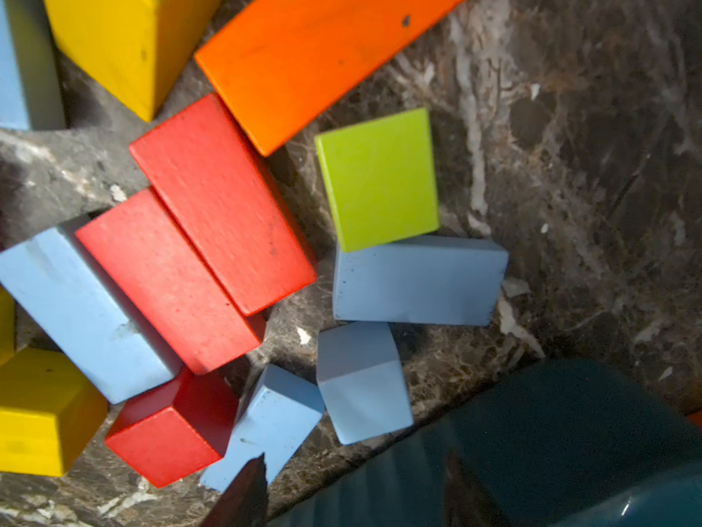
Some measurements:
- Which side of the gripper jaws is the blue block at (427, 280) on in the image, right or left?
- Right
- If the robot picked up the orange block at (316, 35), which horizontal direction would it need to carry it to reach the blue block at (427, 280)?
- Right
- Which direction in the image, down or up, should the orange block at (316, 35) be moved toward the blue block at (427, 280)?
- Down
